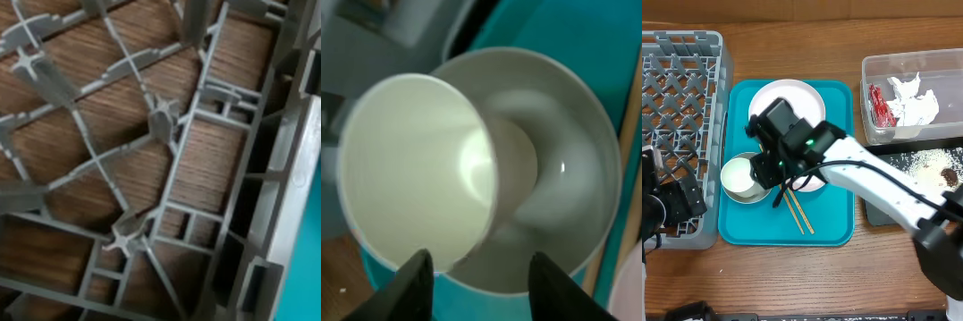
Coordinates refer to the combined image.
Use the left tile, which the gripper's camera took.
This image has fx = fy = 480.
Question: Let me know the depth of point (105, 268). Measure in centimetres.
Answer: Roughly 26.3cm.

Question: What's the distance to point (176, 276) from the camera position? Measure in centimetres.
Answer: Roughly 26.5cm.

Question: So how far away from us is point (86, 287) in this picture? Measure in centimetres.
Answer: Roughly 26.1cm.

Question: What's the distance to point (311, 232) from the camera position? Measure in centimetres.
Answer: Roughly 27.2cm.

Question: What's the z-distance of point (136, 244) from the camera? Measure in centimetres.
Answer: Roughly 25.8cm.

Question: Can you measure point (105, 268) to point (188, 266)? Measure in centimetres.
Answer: Roughly 4.4cm.

